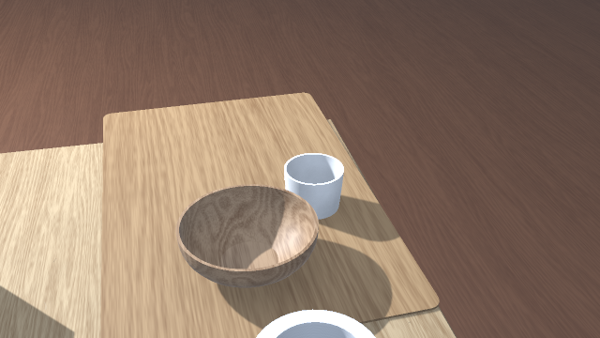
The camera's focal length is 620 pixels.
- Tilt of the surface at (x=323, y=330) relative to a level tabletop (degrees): 90
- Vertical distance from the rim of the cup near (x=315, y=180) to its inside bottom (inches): 1.8
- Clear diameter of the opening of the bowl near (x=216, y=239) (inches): 5.2
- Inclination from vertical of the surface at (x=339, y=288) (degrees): 90
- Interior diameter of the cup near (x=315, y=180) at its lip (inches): 2.4
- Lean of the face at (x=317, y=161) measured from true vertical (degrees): 3
